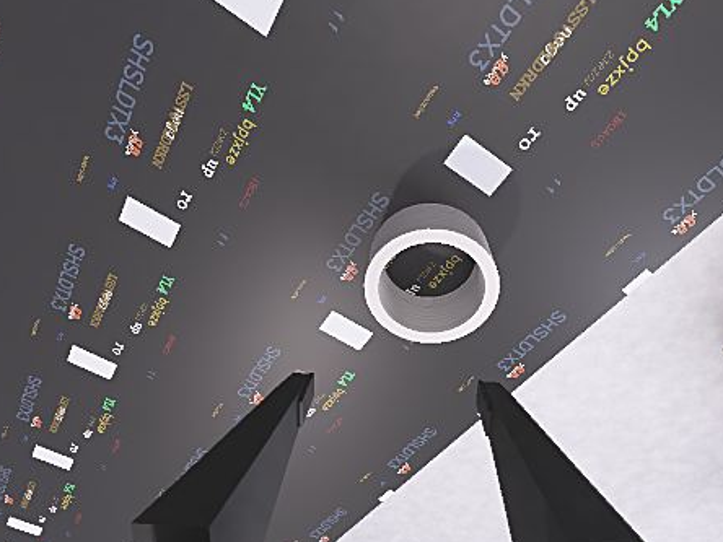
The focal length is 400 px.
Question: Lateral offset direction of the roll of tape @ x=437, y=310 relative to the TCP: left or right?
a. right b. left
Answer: a.

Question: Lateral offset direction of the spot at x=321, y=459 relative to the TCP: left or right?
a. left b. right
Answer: a.

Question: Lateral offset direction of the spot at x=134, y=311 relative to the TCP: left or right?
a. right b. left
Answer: b.

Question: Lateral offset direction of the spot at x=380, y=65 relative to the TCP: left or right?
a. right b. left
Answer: b.

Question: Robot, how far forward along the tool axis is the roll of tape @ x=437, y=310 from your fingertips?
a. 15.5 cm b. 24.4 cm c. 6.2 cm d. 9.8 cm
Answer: a.

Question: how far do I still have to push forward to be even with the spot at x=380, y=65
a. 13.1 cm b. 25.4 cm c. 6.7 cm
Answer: a.

